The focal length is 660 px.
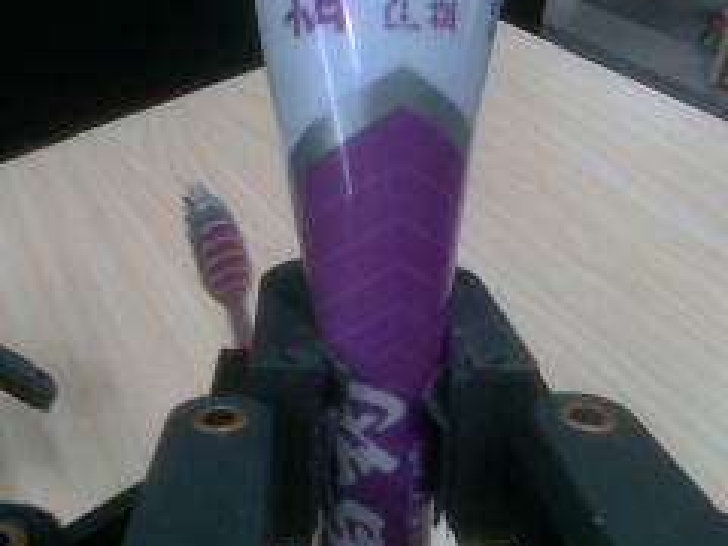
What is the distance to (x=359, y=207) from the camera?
2.94 inches

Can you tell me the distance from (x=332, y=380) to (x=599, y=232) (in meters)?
0.372

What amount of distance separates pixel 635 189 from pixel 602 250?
66 mm

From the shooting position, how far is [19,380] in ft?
0.984

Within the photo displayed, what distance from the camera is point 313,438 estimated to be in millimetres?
75

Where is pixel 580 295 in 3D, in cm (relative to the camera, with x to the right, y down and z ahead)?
(12.0, 1.3, 38.3)

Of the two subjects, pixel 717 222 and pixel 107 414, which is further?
pixel 717 222

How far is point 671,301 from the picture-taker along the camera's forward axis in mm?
377

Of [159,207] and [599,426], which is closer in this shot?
[599,426]

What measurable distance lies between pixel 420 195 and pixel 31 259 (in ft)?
1.373

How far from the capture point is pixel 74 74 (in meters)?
0.629

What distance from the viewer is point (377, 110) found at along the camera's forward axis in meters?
0.072

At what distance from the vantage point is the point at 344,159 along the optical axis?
0.242 feet

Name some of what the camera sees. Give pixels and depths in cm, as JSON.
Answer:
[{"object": "tube", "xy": [386, 189], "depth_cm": 7.4}]

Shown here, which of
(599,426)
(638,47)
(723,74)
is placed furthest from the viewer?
(638,47)

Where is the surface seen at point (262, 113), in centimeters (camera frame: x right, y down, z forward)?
(-8.5, -13.2, 53.9)

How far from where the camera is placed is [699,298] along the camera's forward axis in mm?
378

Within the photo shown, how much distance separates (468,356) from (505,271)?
33.0cm
